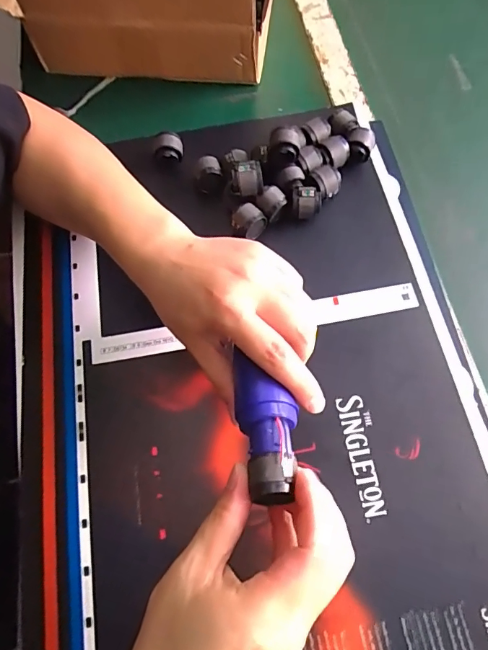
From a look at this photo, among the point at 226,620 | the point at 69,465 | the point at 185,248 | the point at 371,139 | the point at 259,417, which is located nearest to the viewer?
the point at 226,620

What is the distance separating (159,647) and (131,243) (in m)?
0.252

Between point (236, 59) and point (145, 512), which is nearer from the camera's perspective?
point (145, 512)

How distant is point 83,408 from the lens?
0.373 metres

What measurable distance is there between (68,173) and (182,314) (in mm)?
166

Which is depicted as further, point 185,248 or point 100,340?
point 100,340

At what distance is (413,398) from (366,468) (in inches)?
2.69

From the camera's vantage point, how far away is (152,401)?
0.374m

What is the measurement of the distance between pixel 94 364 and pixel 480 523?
332 mm

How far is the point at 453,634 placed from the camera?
11.96 inches

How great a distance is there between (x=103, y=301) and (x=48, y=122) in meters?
0.160

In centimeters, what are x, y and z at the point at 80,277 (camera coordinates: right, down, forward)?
(-15.5, -4.6, 42.1)

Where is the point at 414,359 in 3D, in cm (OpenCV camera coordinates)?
(14.3, 2.9, 37.1)

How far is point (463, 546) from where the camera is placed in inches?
12.76

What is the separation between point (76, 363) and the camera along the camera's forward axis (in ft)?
1.271

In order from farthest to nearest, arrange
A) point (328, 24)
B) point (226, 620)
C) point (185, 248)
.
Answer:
point (328, 24)
point (185, 248)
point (226, 620)

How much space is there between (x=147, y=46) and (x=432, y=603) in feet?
1.864

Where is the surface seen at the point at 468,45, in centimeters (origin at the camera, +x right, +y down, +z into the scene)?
(44.1, -54.9, 87.0)

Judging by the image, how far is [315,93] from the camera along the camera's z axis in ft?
1.649

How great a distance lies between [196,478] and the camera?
352 mm

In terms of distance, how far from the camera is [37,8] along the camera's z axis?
449 mm

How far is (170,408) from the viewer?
0.370 metres

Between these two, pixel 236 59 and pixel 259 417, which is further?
pixel 236 59
